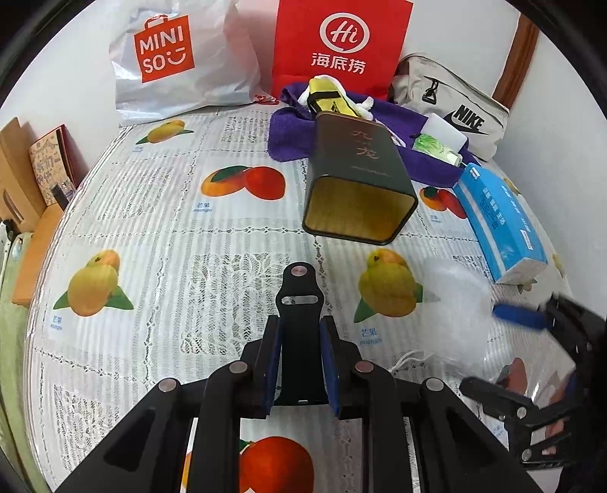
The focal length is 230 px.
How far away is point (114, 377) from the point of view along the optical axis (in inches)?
4.12

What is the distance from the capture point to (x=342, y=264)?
181 mm

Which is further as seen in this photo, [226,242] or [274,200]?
[274,200]

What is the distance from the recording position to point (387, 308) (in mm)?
164

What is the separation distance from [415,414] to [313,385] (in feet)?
0.182

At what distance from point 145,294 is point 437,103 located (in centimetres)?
56.8

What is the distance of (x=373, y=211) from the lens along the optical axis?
0.164 m

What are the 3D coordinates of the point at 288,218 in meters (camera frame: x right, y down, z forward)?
(-0.009, -0.038, 0.197)

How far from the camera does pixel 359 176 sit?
0.144m

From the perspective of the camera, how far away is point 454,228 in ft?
0.757

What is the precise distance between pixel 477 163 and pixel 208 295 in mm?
449

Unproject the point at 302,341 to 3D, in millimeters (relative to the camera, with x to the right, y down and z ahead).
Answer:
(1, 41, 119)

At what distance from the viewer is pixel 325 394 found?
0.341 ft

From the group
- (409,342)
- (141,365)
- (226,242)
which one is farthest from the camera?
(226,242)

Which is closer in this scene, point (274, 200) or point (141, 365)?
point (141, 365)

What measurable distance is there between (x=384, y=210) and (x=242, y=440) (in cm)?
18.1

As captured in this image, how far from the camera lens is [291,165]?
238 mm

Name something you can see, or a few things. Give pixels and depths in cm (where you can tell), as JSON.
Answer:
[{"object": "red paper bag", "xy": [341, 41]}, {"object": "translucent white mesh bag", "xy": [455, 299]}, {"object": "white drawstring", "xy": [410, 358], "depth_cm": 14.4}, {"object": "Nike bag", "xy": [455, 102], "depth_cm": 32.1}, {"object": "purple towel", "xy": [292, 133], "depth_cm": 21.9}, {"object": "blue tissue pack", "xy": [497, 219], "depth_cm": 19.2}]
